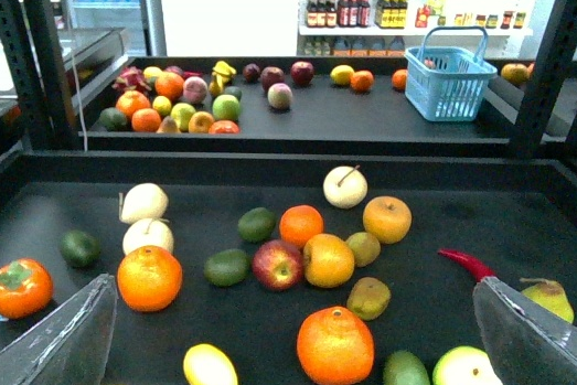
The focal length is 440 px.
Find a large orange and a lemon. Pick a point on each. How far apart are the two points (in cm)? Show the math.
Large orange: pixel (335, 342), depth ≈ 53.3 cm
Lemon: pixel (210, 373), depth ≈ 53.4 cm
Gap in the image plane ≈ 15.8 cm
Depth gap = 53.4 - 53.3 = 0.1 cm
Straight-line distance = √(gap in the image plane² + depth gap²) = √(15.8² + 0.1²) = 15.8 cm
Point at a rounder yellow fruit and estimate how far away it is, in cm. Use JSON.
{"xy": [340, 75], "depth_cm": 157.7}
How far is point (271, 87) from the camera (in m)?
1.397
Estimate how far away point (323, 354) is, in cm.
53.2
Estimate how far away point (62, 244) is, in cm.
76.9
